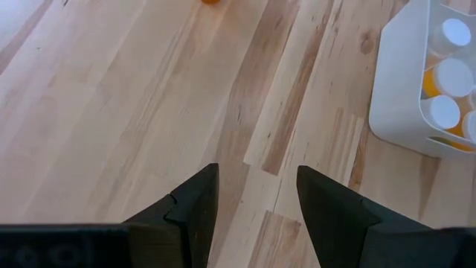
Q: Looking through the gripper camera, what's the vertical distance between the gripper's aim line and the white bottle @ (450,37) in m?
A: up by 0.068
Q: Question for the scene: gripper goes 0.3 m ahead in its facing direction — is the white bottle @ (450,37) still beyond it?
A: No
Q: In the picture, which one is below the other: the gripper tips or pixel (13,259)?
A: Pixel (13,259)
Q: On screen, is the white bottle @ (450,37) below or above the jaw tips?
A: Above
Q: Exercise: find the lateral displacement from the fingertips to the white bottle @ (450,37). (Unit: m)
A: right by 0.226
